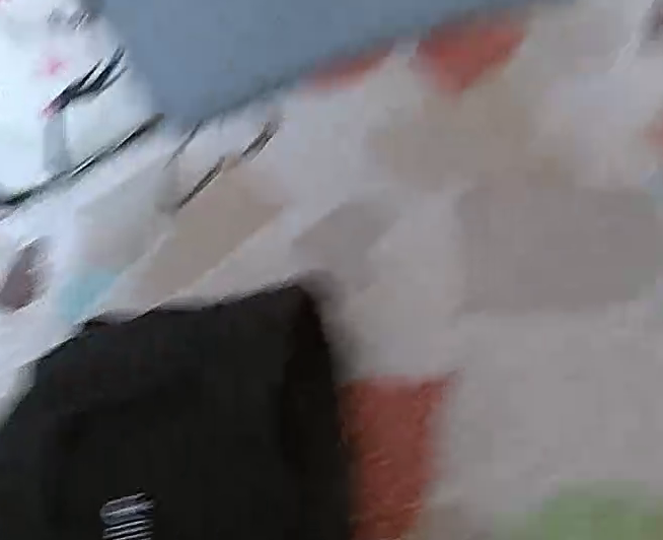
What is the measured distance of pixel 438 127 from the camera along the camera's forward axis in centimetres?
37.3

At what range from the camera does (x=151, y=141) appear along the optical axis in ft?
1.78

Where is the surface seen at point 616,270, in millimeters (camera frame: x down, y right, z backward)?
(-5, 125, -253)

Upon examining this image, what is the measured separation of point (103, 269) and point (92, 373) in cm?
19.6

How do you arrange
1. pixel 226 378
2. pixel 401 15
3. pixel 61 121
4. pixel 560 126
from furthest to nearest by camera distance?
1. pixel 61 121
2. pixel 401 15
3. pixel 560 126
4. pixel 226 378

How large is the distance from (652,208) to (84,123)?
1.513 ft

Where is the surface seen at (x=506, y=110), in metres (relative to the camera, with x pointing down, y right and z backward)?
(-0.097, 0.108, -0.360)

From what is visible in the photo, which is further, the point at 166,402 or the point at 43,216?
the point at 43,216

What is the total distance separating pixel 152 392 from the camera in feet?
0.78

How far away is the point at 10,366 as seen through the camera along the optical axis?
15.93 inches

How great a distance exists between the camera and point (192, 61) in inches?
19.55

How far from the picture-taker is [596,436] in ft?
0.67

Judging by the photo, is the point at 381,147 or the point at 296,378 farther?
the point at 381,147

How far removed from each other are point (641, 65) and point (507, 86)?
9.1cm

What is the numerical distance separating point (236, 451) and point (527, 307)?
0.14 meters

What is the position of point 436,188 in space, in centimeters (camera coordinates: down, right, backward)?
(-4.5, 5.8, -33.4)

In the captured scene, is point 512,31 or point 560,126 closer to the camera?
point 560,126

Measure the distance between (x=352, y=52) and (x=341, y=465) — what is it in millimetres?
345

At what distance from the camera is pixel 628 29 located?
37.0 cm

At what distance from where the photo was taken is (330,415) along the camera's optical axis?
9.47 inches

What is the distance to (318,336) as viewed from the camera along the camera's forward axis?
0.860 ft

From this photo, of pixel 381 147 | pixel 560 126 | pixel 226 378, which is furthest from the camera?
pixel 381 147

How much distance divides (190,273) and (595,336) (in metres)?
0.24
